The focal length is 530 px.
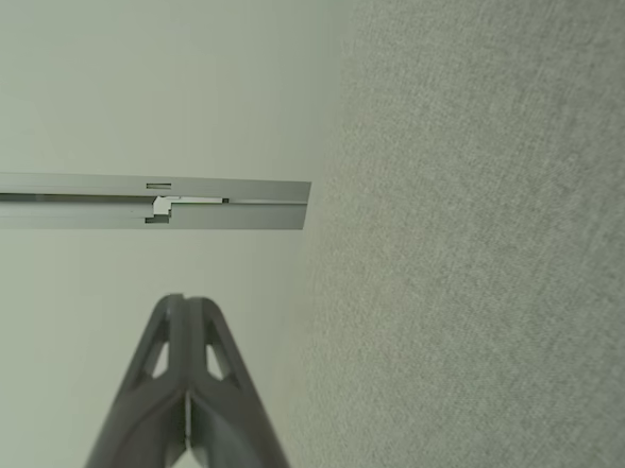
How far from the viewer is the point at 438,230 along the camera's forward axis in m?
0.25

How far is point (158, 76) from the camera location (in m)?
0.50

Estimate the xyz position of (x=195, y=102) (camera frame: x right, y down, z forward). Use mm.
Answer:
(-117, -134, 529)

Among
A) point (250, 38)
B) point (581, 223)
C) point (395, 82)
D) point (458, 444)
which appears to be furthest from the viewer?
point (250, 38)

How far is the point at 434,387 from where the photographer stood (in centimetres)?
24.4

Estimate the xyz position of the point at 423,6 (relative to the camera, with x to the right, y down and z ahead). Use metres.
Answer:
(0.049, -0.105, 0.269)

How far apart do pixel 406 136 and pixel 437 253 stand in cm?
6.5

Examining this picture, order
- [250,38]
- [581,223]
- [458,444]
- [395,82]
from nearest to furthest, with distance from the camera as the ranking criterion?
[581,223]
[458,444]
[395,82]
[250,38]

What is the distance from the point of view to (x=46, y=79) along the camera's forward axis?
468 millimetres

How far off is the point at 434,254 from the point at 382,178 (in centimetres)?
6.7

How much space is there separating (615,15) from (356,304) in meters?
0.20

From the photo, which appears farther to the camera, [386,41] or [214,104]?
[214,104]

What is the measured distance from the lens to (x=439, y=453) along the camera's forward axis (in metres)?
0.24

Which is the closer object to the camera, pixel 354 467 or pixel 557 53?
pixel 557 53

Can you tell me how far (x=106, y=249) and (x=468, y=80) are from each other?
0.46 m

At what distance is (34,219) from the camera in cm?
53.3

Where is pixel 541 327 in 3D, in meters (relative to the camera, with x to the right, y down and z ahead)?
(0.072, 0.031, 0.191)

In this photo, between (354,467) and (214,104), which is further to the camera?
(214,104)

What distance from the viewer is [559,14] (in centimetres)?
19.1

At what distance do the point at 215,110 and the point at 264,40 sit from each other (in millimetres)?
81

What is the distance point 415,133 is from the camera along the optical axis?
0.889ft

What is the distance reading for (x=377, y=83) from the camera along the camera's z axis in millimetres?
315

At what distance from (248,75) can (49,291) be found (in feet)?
1.08
